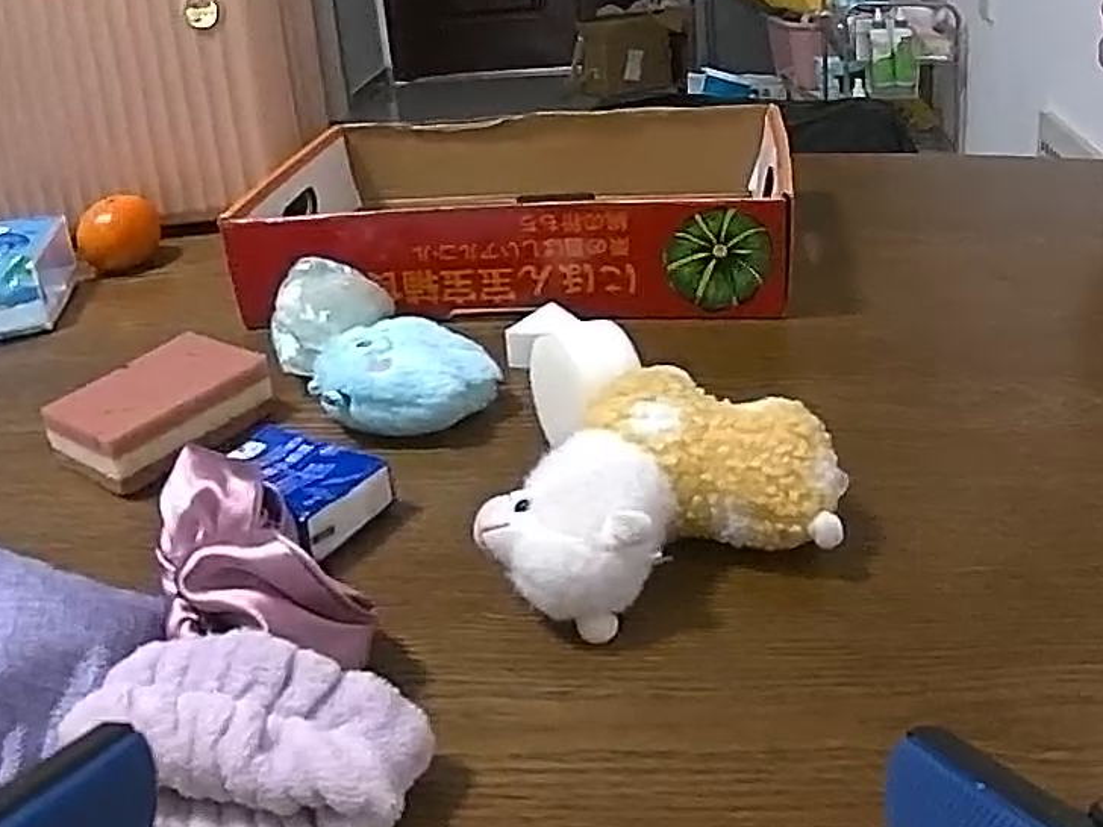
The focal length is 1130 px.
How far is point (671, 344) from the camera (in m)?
0.60
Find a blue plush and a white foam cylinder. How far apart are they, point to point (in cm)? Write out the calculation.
Blue plush: at (400, 377), depth ≈ 51.8 cm
White foam cylinder: at (578, 356), depth ≈ 46.9 cm
Gap in the image plane ≈ 8.0 cm
Depth gap = 51.8 − 46.9 = 4.9 cm
Total distance = √(gap in the image plane² + depth gap²) = √(8.0² + 4.9²) = 9.4 cm
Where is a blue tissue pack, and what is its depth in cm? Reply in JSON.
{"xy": [334, 486], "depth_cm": 45.7}
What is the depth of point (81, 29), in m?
0.78
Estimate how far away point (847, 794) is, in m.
0.32
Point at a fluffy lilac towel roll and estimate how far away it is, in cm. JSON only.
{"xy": [291, 761], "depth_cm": 30.0}
